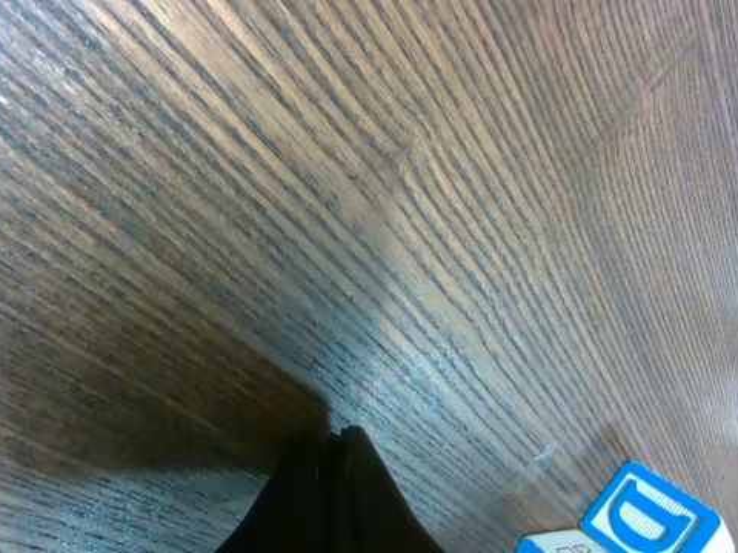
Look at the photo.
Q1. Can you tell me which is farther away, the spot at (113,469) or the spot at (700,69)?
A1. The spot at (700,69)

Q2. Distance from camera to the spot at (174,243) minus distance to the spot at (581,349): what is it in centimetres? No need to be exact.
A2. -7 centimeters

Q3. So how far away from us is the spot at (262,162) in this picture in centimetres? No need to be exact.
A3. 7 centimeters

